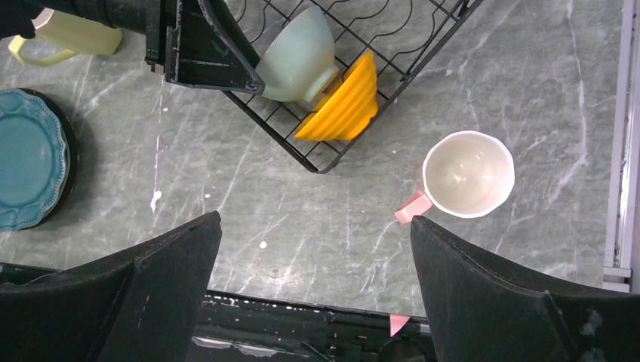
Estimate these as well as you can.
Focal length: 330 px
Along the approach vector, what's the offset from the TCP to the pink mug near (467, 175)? Looks like 17.8 cm.
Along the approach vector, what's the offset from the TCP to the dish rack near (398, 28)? Looks like 34.5 cm.
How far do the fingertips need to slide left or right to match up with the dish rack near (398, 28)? Probably 10.0 cm right.
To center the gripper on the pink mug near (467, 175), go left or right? Right for the pink mug near (467, 175).
